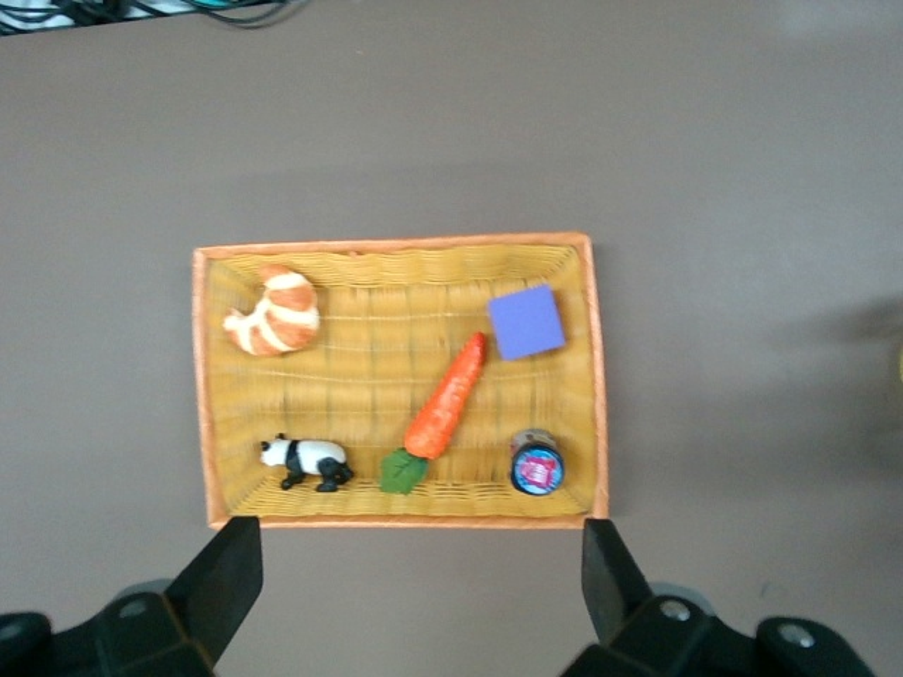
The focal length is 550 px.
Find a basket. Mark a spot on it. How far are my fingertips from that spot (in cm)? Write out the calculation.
Where the fingertips would meet: pixel (421, 551), depth ≈ 16.4 cm
Basket: pixel (402, 302), depth ≈ 59.2 cm
Forward = object depth - fingertip depth = 59.2 - 16.4 = 42.8 cm
Right of the fingertips ≈ -4.7 cm
Down from the fingertips ≈ -10.8 cm
Distance = √(forward² + right² + down²) = √(42.8² + (-4.7)² + (-10.8)²) = 44.4 cm
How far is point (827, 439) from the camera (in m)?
0.565
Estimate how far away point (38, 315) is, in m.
0.622
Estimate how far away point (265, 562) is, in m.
0.603
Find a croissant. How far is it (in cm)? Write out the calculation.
Location: (284, 323)
Opposite edges: (251, 353), (305, 278)
Apparent span = √((305 - 251)² + (353 - 278)²) = 92 px
Physical span ≈ 9.7 cm
Distance from the camera = focal length · physical span / apparent span = 550 · 9.7 / 92 = 58.0 cm
